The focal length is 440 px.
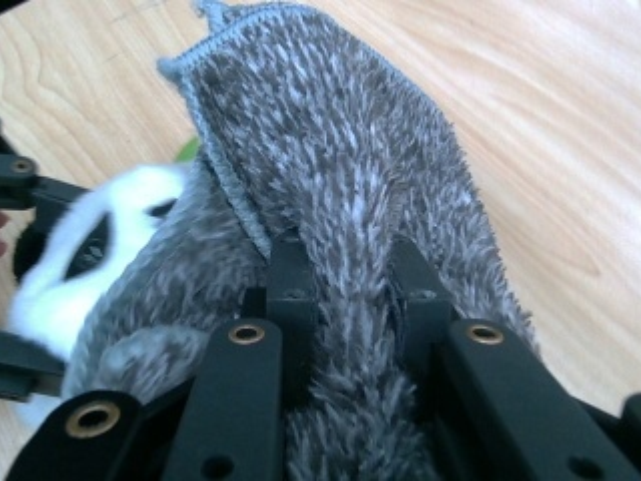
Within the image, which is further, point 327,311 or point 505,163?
point 505,163

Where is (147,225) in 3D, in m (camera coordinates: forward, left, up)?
(0.114, 0.046, 0.004)

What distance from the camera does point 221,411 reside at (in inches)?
2.13

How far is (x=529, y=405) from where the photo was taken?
0.057 metres

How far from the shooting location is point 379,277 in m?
0.085

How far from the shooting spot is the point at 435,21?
0.937 feet

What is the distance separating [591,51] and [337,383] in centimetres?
28.3

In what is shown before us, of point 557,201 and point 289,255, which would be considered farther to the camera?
point 557,201

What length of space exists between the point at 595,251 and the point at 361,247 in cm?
17.5

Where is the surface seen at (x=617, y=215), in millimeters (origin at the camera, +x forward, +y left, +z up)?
(219, -146, 12)

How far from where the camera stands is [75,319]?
119 millimetres

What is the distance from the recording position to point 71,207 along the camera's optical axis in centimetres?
14.2

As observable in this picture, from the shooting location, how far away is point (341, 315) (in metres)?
0.081

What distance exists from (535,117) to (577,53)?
5.8 centimetres

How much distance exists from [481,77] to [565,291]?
13.6 cm

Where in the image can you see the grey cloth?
(351, 151)

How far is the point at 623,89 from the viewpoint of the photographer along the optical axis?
0.252 meters

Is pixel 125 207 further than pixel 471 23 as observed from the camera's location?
No
